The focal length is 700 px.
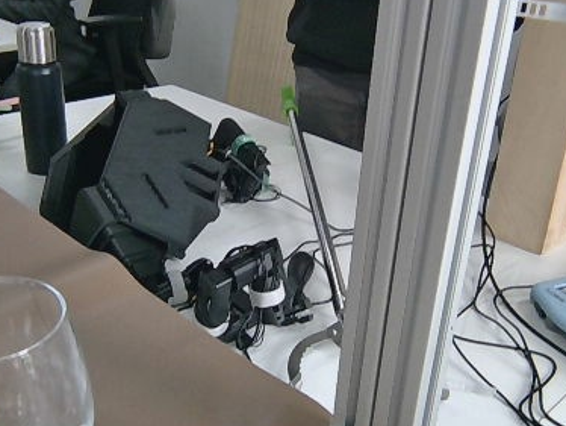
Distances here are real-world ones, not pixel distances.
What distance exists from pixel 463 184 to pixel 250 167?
0.769m

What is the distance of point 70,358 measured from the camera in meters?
0.280

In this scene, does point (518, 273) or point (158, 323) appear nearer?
point (158, 323)

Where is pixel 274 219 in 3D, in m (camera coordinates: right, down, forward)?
(-0.013, 0.009, 1.085)

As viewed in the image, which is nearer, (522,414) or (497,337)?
(522,414)

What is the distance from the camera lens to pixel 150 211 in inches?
32.98

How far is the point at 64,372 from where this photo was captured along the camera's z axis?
27.4 cm

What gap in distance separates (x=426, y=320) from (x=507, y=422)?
1.317 feet

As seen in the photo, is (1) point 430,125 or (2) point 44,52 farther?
(2) point 44,52

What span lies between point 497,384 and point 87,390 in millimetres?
598

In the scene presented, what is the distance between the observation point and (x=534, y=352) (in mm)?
834

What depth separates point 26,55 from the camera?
1.079 m

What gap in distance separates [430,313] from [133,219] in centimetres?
49.9

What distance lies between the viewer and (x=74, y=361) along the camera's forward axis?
11.20 inches

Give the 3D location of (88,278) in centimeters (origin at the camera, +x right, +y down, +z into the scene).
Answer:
(-20.5, 6.9, 73.5)

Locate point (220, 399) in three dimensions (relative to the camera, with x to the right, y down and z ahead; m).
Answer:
(-0.051, 0.151, 0.565)

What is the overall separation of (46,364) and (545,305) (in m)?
0.761

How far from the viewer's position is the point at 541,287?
0.926 m

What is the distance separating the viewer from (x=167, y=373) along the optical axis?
593mm

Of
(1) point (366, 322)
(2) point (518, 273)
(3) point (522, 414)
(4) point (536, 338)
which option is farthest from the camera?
(2) point (518, 273)

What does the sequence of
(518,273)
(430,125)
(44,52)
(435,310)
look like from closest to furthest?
(430,125), (435,310), (518,273), (44,52)

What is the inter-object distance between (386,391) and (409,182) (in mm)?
133

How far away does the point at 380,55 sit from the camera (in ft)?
1.193
